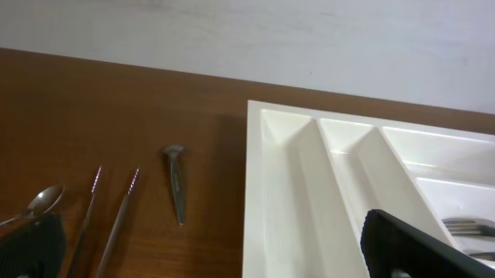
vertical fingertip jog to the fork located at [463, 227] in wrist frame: down by 18cm
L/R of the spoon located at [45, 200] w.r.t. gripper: left
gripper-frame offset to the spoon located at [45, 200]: left by 17cm, then down by 13cm, then forward by 17cm
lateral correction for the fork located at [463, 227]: right by 26cm
